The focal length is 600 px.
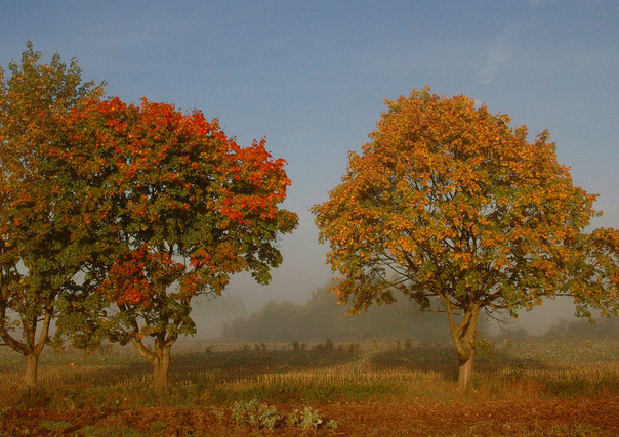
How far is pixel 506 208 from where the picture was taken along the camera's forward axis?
22817mm

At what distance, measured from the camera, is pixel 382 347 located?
55.5 metres

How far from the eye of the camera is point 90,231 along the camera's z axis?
20.6m

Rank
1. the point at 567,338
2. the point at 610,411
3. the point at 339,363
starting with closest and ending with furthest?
the point at 610,411 → the point at 339,363 → the point at 567,338

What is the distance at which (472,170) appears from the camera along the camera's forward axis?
22.6m

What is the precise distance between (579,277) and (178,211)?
49.9 ft

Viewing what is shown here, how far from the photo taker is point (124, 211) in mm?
20784

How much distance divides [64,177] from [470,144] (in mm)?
15245

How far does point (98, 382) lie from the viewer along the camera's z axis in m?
25.9

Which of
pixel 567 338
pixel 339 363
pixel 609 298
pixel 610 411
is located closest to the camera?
pixel 610 411

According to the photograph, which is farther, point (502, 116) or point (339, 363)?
point (339, 363)

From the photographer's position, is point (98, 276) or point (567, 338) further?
point (567, 338)

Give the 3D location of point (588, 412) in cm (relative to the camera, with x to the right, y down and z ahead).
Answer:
(829, 576, 1907)

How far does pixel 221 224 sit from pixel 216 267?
1611 millimetres

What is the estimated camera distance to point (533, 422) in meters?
17.9

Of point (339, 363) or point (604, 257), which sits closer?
point (604, 257)

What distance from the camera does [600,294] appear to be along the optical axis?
23162mm

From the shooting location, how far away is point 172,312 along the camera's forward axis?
855 inches

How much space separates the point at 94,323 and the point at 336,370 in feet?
53.6

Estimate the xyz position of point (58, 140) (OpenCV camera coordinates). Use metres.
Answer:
(-9.21, -2.85, 21.24)

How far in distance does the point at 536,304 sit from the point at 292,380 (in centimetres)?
1024

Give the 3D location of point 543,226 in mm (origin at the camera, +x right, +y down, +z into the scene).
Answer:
(8267, 246, 21985)

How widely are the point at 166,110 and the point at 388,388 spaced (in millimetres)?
13695
